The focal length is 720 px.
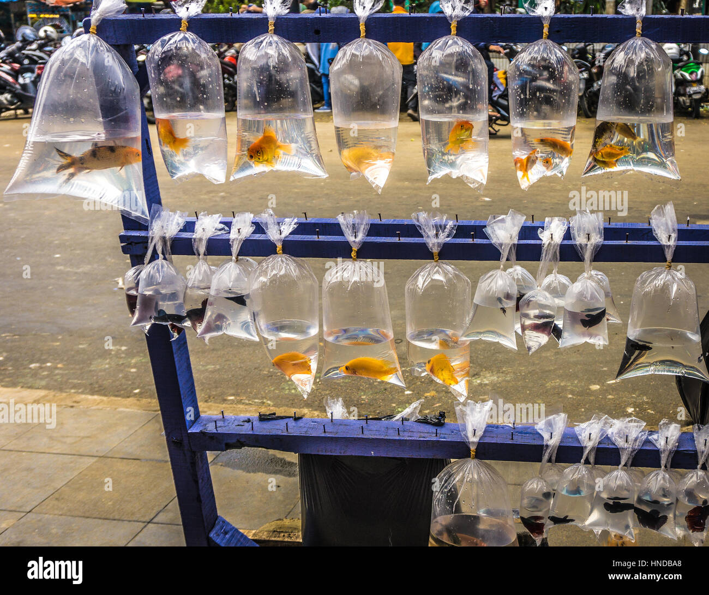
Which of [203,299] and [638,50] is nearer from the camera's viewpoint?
[638,50]

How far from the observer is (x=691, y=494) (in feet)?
6.21

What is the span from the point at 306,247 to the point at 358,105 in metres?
0.38

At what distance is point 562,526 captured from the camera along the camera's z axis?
2.65 meters

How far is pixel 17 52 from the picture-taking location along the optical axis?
12.6 meters

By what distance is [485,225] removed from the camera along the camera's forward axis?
184 centimetres

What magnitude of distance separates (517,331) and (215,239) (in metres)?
0.92

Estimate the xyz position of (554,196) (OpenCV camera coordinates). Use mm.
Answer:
(1937, -983, 6949)

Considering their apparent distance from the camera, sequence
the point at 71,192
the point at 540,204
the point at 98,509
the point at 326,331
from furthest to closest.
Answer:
the point at 540,204, the point at 98,509, the point at 326,331, the point at 71,192

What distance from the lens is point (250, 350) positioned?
432 cm

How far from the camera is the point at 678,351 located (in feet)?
5.79

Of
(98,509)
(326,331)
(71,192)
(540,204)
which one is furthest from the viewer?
(540,204)

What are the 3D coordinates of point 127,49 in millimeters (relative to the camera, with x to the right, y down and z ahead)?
(-570, -624, 1803)

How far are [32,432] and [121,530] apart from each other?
3.43ft

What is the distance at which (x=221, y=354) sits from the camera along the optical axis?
4281 millimetres

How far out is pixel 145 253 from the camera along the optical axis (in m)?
1.99

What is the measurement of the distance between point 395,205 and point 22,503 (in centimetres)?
454

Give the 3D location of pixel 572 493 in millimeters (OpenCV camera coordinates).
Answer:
(585, 524, 1921)

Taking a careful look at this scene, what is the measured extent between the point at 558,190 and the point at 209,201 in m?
3.49

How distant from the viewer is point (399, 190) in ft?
24.0

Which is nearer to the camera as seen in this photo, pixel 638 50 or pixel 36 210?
pixel 638 50

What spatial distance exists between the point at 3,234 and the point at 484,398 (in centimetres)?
491

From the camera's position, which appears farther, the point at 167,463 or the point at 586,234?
the point at 167,463
